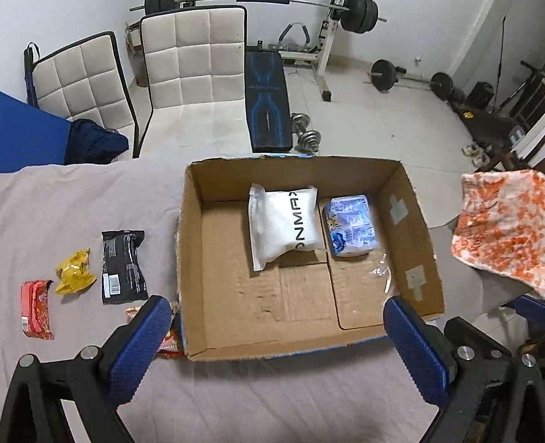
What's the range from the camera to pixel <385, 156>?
148.4 cm

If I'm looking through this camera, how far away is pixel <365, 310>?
36.7 cm

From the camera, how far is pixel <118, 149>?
79.1 cm

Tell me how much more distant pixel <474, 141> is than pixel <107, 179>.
131.6 cm

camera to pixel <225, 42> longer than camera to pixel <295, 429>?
Yes

